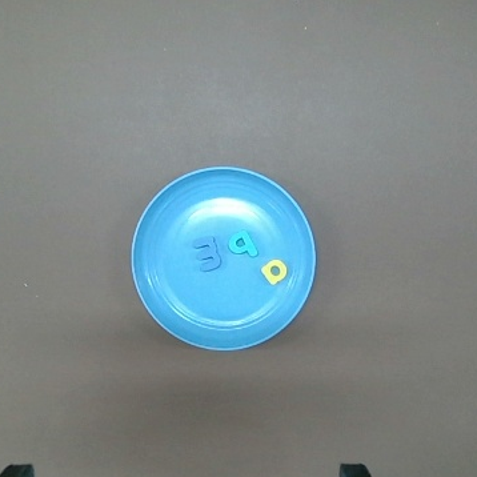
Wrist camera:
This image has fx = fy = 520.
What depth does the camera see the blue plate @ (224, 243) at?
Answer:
It's 56.3 cm away.
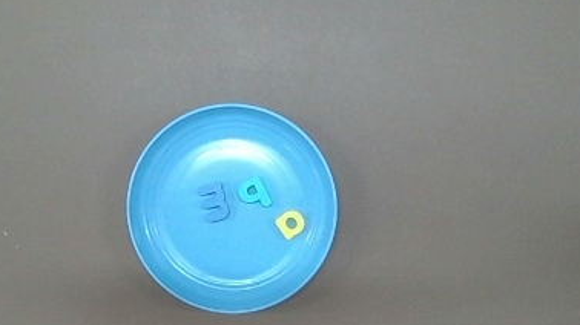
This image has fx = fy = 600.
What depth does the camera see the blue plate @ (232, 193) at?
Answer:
It's 56.8 cm away.
